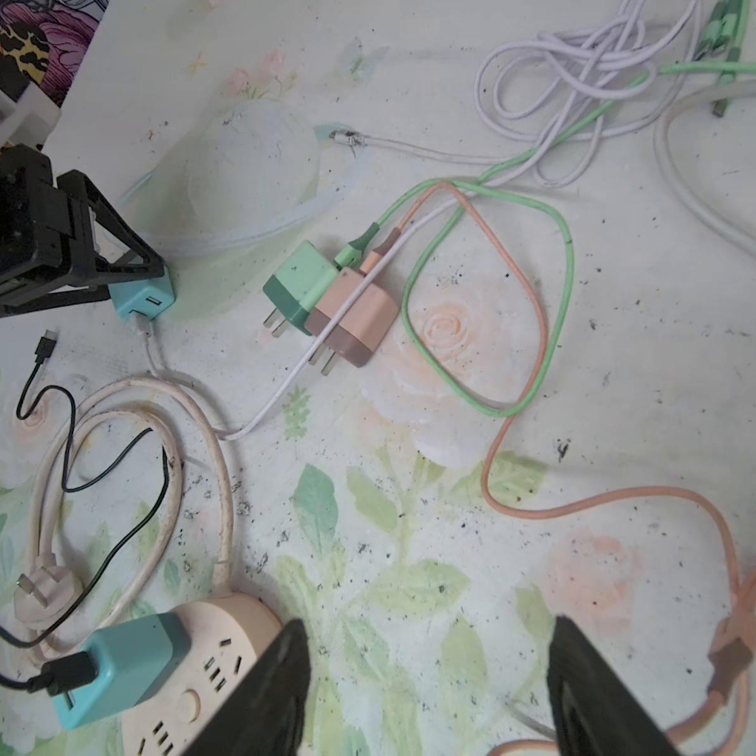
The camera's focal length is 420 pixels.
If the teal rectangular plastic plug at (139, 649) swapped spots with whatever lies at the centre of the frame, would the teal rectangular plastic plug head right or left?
Right

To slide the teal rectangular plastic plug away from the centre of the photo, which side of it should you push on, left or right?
Right

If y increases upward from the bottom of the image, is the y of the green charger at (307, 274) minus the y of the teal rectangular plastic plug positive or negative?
Positive

